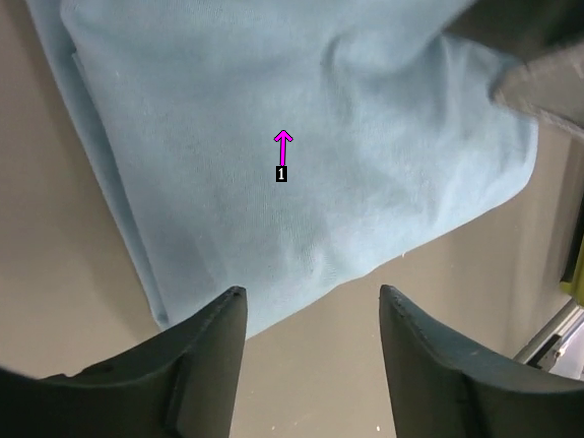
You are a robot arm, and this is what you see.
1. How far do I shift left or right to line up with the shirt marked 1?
0.012 m left
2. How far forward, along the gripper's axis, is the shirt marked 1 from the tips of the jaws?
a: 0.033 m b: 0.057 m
b: 0.057 m
